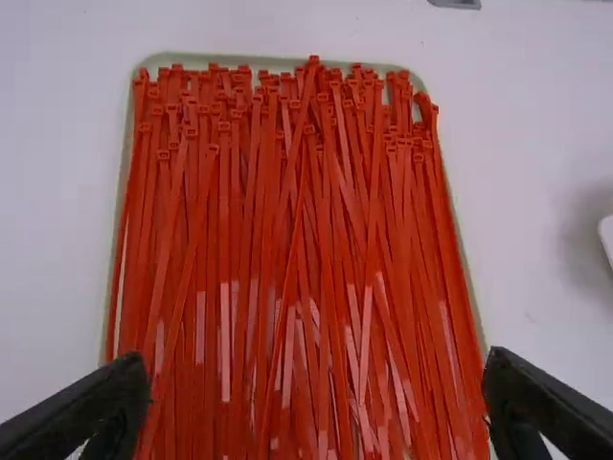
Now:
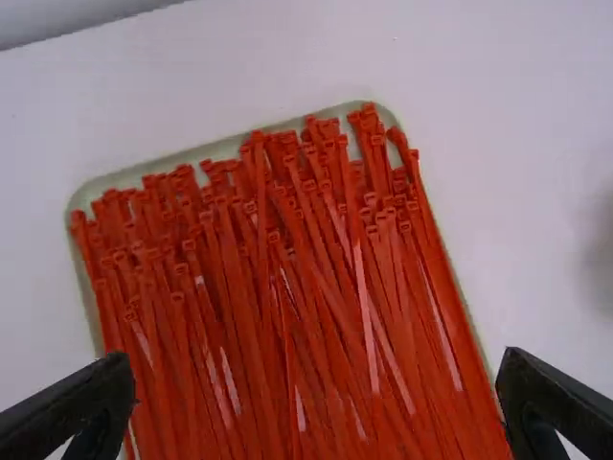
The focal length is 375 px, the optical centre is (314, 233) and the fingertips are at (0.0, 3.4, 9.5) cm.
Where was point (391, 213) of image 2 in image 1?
[408, 144]
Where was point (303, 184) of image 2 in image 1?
[342, 101]
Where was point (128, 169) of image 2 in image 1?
[199, 55]
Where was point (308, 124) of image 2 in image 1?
[354, 69]
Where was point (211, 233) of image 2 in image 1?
[256, 113]
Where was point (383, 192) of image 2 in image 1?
[405, 130]
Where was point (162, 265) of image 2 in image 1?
[207, 122]
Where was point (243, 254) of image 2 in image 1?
[279, 136]
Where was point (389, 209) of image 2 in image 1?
[408, 140]
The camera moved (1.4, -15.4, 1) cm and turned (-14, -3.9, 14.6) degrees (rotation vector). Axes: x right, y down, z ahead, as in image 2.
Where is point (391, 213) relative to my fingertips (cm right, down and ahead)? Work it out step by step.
Same point in image 1: (408, 144)
Lens distortion: small
Without the rotation = (408, 144) rotated by (14, 3.9, -14.6) degrees = (405, 9)
Parallax in y = 9 - 213 = -204 px
Pixels from centre = 9 - 233 = -224 px
Depth = (focal length * move down - pixels from centre * move ahead) / parallax = (375 * (-15.4) - (-224) * 1) / (-204) = (-5775 - (-224)) / (-204) = -5551 / (-204) = 27.2 cm
Right of the camera = (x - centre x) * depth / focal length = (391 - 314) * 27.2 / 375 = 5.6 cm
Down from the camera = (y - centre y) * depth / focal length = (213 - 233) * 27.2 / 375 = -1.5 cm
Offset = (right, down, depth) - fingertips = (5.6, -1.5, 27.2) - (0.0, 3.4, 9.5) = (5.6, -4.9, 17.7) cm
Between the fingers? no
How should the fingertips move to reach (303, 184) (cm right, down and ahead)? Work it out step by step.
Same point in image 1: (342, 101)
Lens distortion: small
Without the rotation = (342, 101) rotated by (14, 3.9, -14.6) degrees = (321, -21)
Parallax in y = -21 - 184 = -205 px
Pixels from centre = -21 - 233 = -254 px
Depth = (focal length * move down - pixels from centre * move ahead) / parallax = (375 * (-15.4) - (-254) * 1) / (-205) = (-5775 - (-254)) / (-205) = -5521 / (-205) = 26.9 cm
Right of the camera = (x - centre x) * depth / focal length = (303 - 314) * 26.9 / 375 = -0.8 cm
Down from the camera = (y - centre y) * depth / focal length = (184 - 233) * 26.9 / 375 = -3.5 cm
Offset = (right, down, depth) - fingertips = (-0.8, -3.5, 26.9) - (0.0, 3.4, 9.5) = (-0.8, -6.9, 17.4) cm
Between the fingers? no
